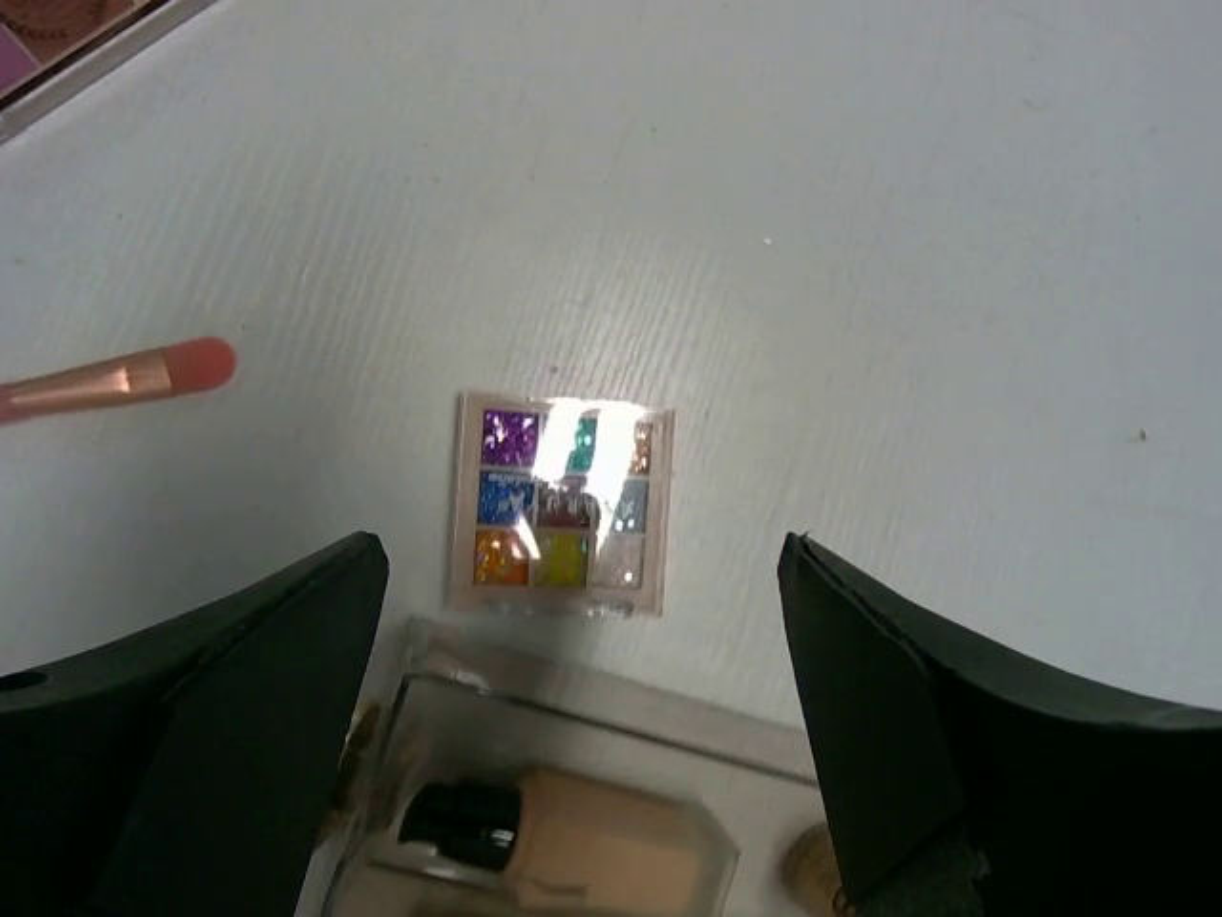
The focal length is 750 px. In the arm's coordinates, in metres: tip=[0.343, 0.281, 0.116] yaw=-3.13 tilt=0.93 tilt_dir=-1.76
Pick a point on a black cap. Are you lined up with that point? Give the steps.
Black cap: at (464, 824)
Spot straight below the gripper: (516, 524)
Gap right in the image ~ -0.018 m
Gap up in the image ~ -0.087 m
Image right, in the arm's axes = (cos(yaw), sin(yaw)) = (cos(-3.13), sin(-3.13)) = (-1.000, -0.012)
Image up, in the arm's axes = (-sin(yaw), cos(yaw)) = (0.012, -1.000)
Move = gap right * image right + gap up * image up = -0.018 * (-1.000, -0.012) + (-0.087) * (0.012, -1.000) = (0.017, 0.087) m
Target = tip + move = (0.343, 0.281) + (0.017, 0.087) = (0.360, 0.368) m
Length of the move = sqrt(0.017**2 + 0.087**2) = 0.089 m
Lined up (within 0.02 m)? 0.089 >= 0.02, so no
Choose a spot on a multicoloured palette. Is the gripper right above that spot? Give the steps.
Multicoloured palette: at (562, 507)
Spot straight below the gripper: (516, 524)
Gap right in the image ~ 0.015 m
Gap up in the image ~ 0.006 m
Image right, in the arm's axes = (cos(yaw), sin(yaw)) = (cos(-3.13), sin(-3.13)) = (-1.000, -0.012)
Image up, in the arm's axes = (-sin(yaw), cos(yaw)) = (0.012, -1.000)
Move = gap right * image right + gap up * image up = 0.015 * (-1.000, -0.012) + 0.006 * (0.012, -1.000) = (-0.015, -0.006) m
Target = tip + move = (0.343, 0.281) + (-0.015, -0.006) = (0.328, 0.275) m
Length of the move = sqrt((-0.015)**2 + (-0.006)**2) = 0.016 m
Lined up (within 0.02 m)? 0.016 < 0.02, so yes
